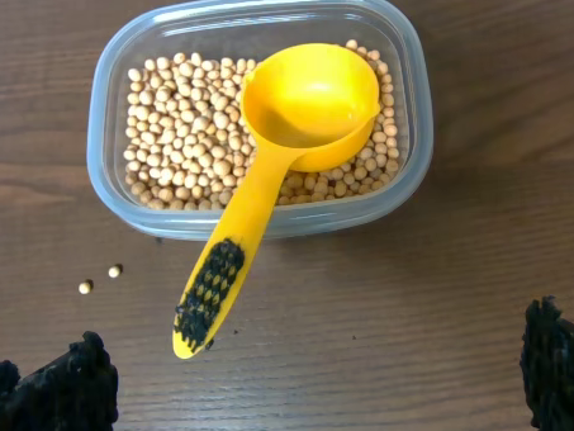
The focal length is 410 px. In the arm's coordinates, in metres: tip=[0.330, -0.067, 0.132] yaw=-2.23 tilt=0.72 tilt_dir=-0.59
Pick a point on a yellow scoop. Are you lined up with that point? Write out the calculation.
Yellow scoop: at (311, 108)
Going straight down, the gripper lands at: (318, 350)
Offset right in the image ~ -0.002 m
Offset up in the image ~ 0.122 m
Image right, in the arm's axes = (cos(yaw), sin(yaw)) = (cos(-2.23), sin(-2.23)) = (-0.612, -0.790)
Image up, in the arm's axes = (-sin(yaw), cos(yaw)) = (0.790, -0.612)
Move = offset right * image right + offset up * image up = -0.002 * (-0.612, -0.790) + 0.122 * (0.790, -0.612) = (0.098, -0.073) m
Goal = tip + move = (0.330, -0.067) + (0.098, -0.073) = (0.428, -0.140) m
Length of the move = sqrt(0.098**2 + (-0.073)**2) = 0.122 m
Lined up (within 0.02 m)? 0.122 >= 0.02, so no
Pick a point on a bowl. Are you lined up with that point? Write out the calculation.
Bowl: at (237, 27)
Going straight down, the gripper lands at: (318, 350)
Offset right in the image ~ -0.040 m
Offset up in the image ~ 0.160 m
Image right, in the arm's axes = (cos(yaw), sin(yaw)) = (cos(-2.23), sin(-2.23)) = (-0.612, -0.790)
Image up, in the arm's axes = (-sin(yaw), cos(yaw)) = (0.790, -0.612)
Move = offset right * image right + offset up * image up = -0.040 * (-0.612, -0.790) + 0.160 * (0.790, -0.612) = (0.151, -0.066) m
Goal = tip + move = (0.330, -0.067) + (0.151, -0.066) = (0.481, -0.133) m
Length of the move = sqrt(0.151**2 + (-0.066)**2) = 0.165 m
Lined up (within 0.02 m)? 0.165 >= 0.02, so no
